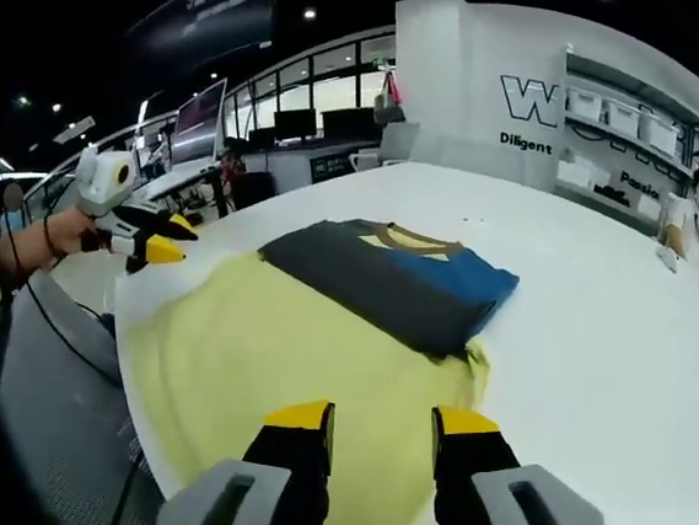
- How far is the spot at pixel (544, 261) from me, looking through this camera? Answer in a sentence.
- The spot at pixel (544, 261) is at a depth of 0.326 m.
- Which one is more in the foreground, the spot at pixel (215, 230) or the spot at pixel (297, 142)? Answer in a sentence.
- When the spot at pixel (215, 230) and the spot at pixel (297, 142) are compared by distance to the camera, the closer is the spot at pixel (215, 230).
- What distance separates the spot at pixel (215, 230) from the spot at pixel (457, 188)? Answer in a sentence.
- The vector from the spot at pixel (215, 230) to the spot at pixel (457, 188) has a length of 0.642 m.
- Estimate the real-world distance between the spot at pixel (466, 311) and the spot at pixel (544, 261). Answer in a sentence.
- The segment joining the spot at pixel (466, 311) and the spot at pixel (544, 261) has a length of 0.220 m.
- Let me know the depth of the spot at pixel (466, 311). Answer in a sentence.
- Seen from the camera, the spot at pixel (466, 311) lies at a depth of 0.235 m.
